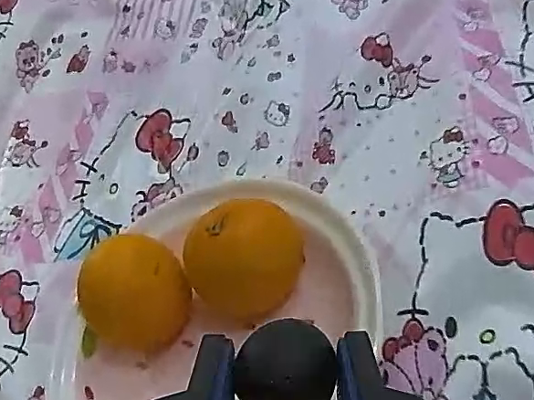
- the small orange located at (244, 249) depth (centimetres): 27.0
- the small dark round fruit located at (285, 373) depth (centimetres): 11.4
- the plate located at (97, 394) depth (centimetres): 29.9
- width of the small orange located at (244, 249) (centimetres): 6.2
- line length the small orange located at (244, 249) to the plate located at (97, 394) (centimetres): 12.7
